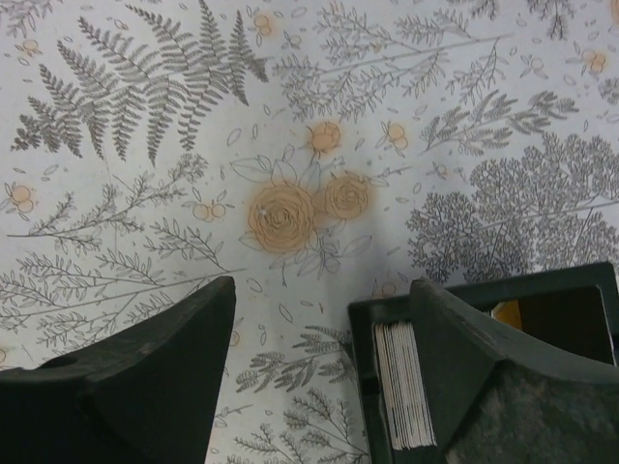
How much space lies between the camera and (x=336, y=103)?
0.854 feet

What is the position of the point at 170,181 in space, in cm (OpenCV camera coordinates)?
(-8.3, -3.0, 25.3)

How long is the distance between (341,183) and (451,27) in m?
0.126

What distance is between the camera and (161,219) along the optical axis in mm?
251

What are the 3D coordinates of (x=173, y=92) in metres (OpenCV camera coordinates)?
(-0.082, -0.085, 0.257)

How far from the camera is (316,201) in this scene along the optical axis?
0.255 meters

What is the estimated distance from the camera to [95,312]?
24.5cm

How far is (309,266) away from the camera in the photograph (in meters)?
0.251

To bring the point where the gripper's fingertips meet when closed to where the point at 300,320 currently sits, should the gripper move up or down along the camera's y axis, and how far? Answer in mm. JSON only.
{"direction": "down", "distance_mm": 32}

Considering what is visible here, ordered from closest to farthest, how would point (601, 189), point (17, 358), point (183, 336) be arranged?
point (183, 336) → point (17, 358) → point (601, 189)

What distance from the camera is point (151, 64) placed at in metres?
0.258

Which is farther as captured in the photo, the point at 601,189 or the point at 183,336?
the point at 601,189

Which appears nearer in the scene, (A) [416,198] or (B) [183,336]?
(B) [183,336]

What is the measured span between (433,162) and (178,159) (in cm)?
15.6

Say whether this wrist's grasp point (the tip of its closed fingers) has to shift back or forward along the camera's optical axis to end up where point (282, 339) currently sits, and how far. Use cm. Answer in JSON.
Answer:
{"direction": "forward", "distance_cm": 9.8}

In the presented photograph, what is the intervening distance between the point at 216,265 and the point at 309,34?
15.5 cm

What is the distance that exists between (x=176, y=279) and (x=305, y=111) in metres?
0.128

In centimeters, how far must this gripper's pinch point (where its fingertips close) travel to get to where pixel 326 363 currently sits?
11.4

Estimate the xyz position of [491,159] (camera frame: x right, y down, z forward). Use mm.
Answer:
(115, -46, 261)

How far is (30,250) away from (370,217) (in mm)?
201

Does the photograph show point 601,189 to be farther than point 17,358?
Yes

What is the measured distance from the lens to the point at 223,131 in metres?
0.256

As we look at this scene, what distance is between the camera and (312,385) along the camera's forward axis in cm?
24.5

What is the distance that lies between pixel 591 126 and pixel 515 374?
26.5cm

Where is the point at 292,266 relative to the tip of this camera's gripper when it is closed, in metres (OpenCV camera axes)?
(-0.014, 0.000, 0.102)

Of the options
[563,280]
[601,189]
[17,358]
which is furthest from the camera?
[601,189]

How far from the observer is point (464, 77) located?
0.869 ft
